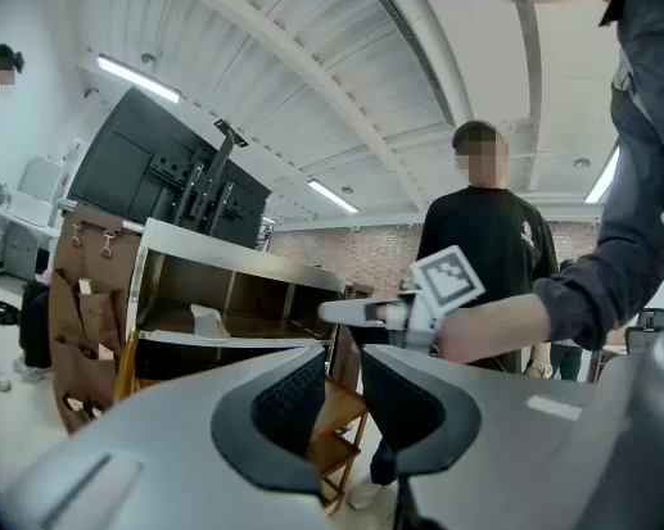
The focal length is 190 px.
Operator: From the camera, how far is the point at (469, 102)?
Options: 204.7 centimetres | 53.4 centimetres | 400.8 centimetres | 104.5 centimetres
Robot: 104.5 centimetres
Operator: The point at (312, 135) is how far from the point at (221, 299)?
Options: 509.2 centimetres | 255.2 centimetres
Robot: 255.2 centimetres
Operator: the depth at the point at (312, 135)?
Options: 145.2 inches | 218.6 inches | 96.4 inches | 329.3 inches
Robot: 96.4 inches
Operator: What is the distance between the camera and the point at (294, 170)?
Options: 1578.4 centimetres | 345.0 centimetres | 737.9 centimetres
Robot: 345.0 centimetres
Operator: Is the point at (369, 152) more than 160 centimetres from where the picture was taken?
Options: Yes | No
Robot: Yes
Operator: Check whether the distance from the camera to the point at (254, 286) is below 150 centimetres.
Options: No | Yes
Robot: Yes
